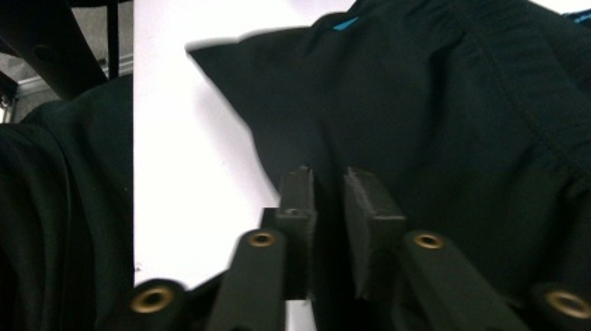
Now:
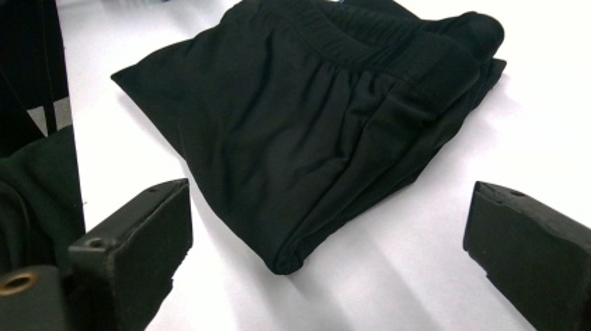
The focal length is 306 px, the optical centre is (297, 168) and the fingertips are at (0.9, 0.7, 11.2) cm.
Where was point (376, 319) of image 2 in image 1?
out of view
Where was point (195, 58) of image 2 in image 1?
[319, 62]
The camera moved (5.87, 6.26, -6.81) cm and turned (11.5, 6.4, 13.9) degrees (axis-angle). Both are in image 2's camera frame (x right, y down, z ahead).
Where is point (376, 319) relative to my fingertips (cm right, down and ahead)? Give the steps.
In image 1: out of view, so can't triangulate
Estimated depth ~ 12.2 cm
Right of the camera = (x - centre x) * depth / focal length = (376 - 297) * 12.2 / 306 = 3.1 cm
Down from the camera = (y - centre y) * depth / focal length = (319 - 168) * 12.2 / 306 = 6.0 cm
From the fingertips = (right, down, depth) - fingertips = (3.1, 6.0, 12.2) - (0.9, 0.7, 11.2) = (2.2, 5.3, 1.0) cm
Between the fingers? no
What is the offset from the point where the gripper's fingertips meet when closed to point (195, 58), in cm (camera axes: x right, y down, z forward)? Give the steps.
In image 1: (319, 62)
Lens distortion: small
With the camera's turn undone = (319, 62) rotated by (-11.5, -6.4, -13.9) degrees = (267, 128)
Disparity in x = 267 - 195 = 72 px
Pixels from centre = 267 - 297 = -30 px
Depth = (focal length * move right - pixels from centre * move ahead) / disparity = (306 * 5.87 - (-30) * (-6.81)) / 72 = (1796.22 - 204.3) / 72 = 1591.92 / 72 = 22.1 cm
Right of the camera = (x - centre x) * depth / focal length = (195 - 297) * 22.1 / 306 = -7.4 cm
Down from the camera = (y - centre y) * depth / focal length = (58 - 168) * 22.1 / 306 = -7.9 cm
From the fingertips = (right, down, depth) - fingertips = (-7.4, -7.9, 22.1) - (0.9, 0.7, 11.2) = (-8.3, -8.6, 10.9) cm
Between the fingers? no
